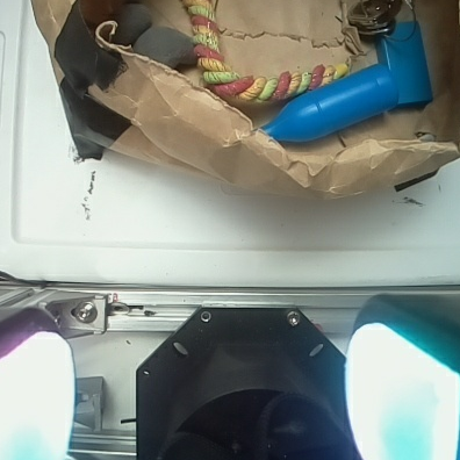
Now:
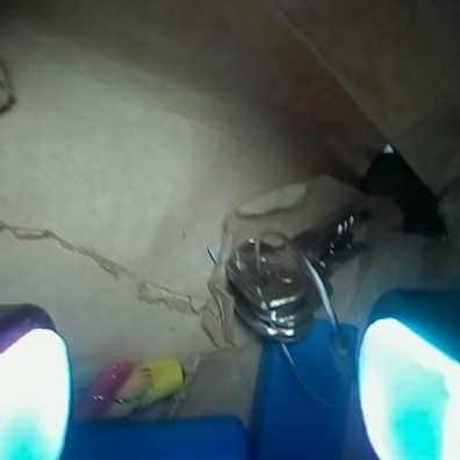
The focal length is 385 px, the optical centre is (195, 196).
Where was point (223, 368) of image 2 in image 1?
[362, 63]
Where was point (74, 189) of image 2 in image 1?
[267, 10]
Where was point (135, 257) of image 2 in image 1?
[304, 29]
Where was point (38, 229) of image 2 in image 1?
[259, 31]
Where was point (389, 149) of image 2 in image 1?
out of view
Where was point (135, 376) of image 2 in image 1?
[327, 69]
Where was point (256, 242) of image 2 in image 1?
[357, 2]
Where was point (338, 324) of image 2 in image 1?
[408, 22]
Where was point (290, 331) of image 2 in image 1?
[386, 29]
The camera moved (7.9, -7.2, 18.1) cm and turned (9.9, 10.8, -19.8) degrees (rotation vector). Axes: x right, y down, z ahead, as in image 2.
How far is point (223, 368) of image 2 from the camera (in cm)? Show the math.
Match in image 1: (362, 63)
Lens distortion: small
With the camera's turn undone = (362, 63) rotated by (-9.9, -10.8, 19.8) degrees = (299, 185)
Disparity in y = 185 - 368 = -183 px
Pixels from centre = 185 - 196 = -11 px
Depth = (focal length · move down - pixels from centre · move ahead) / disparity = (385 · (-7.2) - (-11) · 18.1) / (-183) = (-2772 - (-199.1)) / (-183) = -2572.9 / (-183) = 14.1 cm
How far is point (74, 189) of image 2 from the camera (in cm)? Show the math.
Match in image 1: (267, 10)
Lens distortion: small
With the camera's turn undone = (267, 10) rotated by (-9.9, -10.8, 19.8) degrees = (235, 109)
Disparity in x = 235 - 74 = 161 px
Pixels from centre = 235 - 195 = 40 px
Depth = (focal length · move right - pixels from centre · move ahead) / disparity = (385 · 7.9 - 40 · 18.1) / 161 = (3041.5 - 724) / 161 = 2317.5 / 161 = 14.4 cm
